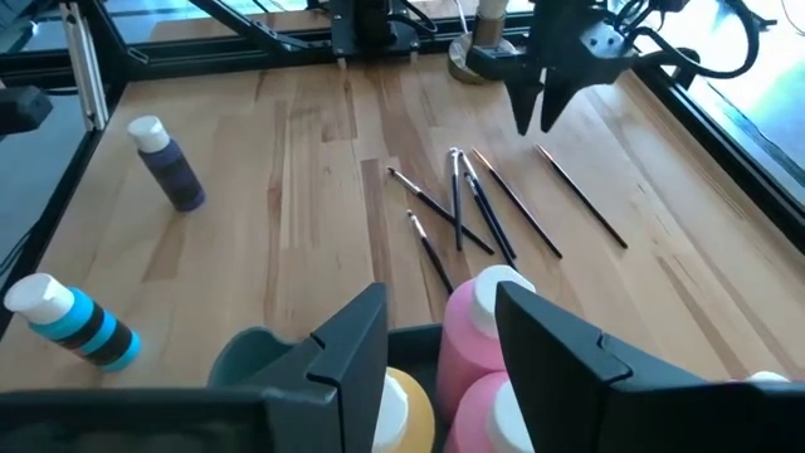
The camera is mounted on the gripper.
From the image, the width of the purple bottle at <157, 146> is estimated at 3.3 cm.
Of the purple bottle at <157, 146> and the pink bottle at <471, 356>, the more distant from the viewpoint is the purple bottle.
The length of the purple bottle at <157, 146> is about 10.1 cm.
The estimated distance from the purple bottle at <157, 146> to the pink bottle at <471, 356> is 33.9 cm.
